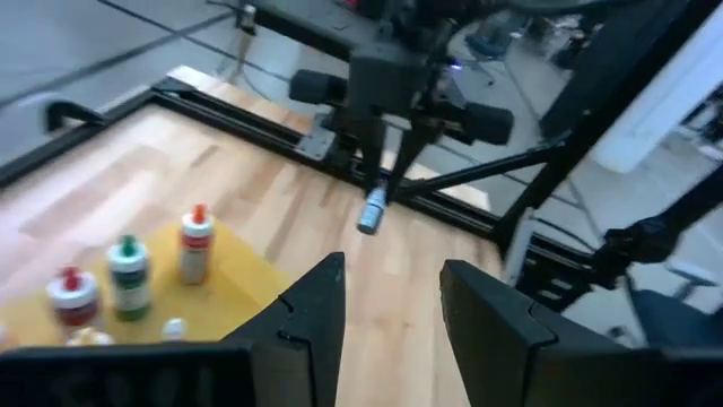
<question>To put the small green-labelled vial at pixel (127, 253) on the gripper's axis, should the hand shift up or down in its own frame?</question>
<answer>down</answer>
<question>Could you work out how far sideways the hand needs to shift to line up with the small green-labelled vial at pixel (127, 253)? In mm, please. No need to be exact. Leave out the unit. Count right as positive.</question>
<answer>-230</answer>
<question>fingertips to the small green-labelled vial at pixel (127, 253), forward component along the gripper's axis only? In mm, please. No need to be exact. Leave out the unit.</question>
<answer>202</answer>
